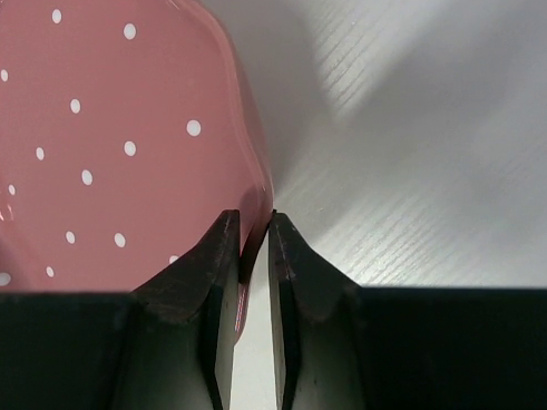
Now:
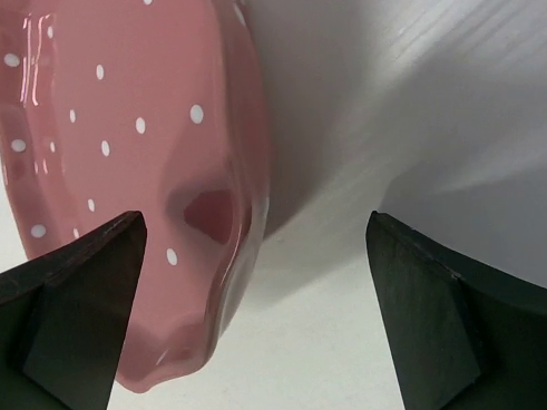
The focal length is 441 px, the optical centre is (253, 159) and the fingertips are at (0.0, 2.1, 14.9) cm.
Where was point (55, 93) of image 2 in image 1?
[14, 134]
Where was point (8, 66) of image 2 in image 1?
out of view
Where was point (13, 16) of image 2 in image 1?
out of view
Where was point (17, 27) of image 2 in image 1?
out of view
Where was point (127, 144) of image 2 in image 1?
[115, 168]
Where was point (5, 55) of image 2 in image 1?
out of view
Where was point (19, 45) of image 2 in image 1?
out of view
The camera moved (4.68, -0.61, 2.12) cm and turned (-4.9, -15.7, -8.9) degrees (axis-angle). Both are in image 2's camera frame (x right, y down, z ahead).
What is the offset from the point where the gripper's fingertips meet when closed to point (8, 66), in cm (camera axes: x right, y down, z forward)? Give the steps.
Match in image 1: out of view, so can't triangulate
Estimated depth ≈ 22.5 cm
Right of the camera ≈ -12.7 cm
Down from the camera ≈ -4.8 cm
Offset = (right, down, depth) − fingertips = (-12.7, -4.8, 22.5) − (0.0, 2.1, 14.9) = (-12.7, -6.9, 7.6) cm
Between the fingers? no
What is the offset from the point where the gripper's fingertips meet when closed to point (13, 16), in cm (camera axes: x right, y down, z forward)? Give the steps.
Match in image 1: out of view, so can't triangulate
Estimated depth ≈ 22.0 cm
Right of the camera ≈ -12.1 cm
Down from the camera ≈ -7.3 cm
Offset = (right, down, depth) − fingertips = (-12.1, -7.3, 22.0) − (0.0, 2.1, 14.9) = (-12.1, -9.4, 7.1) cm
Between the fingers? no
